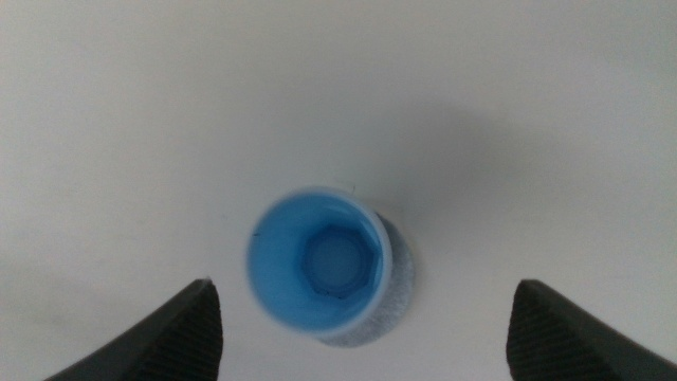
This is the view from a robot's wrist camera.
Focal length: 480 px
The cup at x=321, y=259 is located 18.0 centimeters from the end effector's fingertips.
